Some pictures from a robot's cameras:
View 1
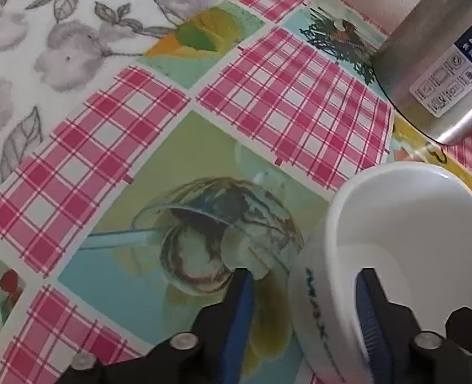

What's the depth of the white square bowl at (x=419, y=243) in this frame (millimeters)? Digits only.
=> 162
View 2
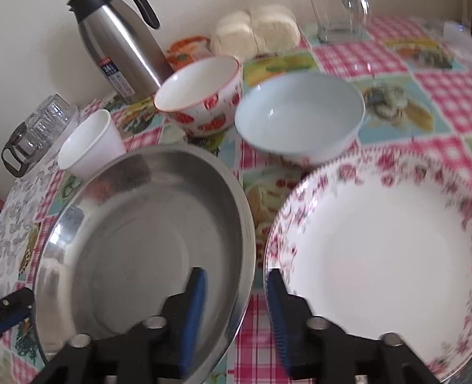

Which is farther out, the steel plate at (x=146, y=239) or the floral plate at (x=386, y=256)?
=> steel plate
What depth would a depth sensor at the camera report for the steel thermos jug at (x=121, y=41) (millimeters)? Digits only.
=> 369
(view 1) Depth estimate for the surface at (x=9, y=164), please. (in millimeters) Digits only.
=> 141
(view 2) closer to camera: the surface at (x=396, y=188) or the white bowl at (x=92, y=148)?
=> surface at (x=396, y=188)
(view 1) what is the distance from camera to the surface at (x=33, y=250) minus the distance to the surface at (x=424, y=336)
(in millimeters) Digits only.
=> 58
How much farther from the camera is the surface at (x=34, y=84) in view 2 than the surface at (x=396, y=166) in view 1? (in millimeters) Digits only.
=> 430
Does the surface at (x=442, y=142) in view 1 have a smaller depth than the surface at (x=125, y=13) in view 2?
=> yes
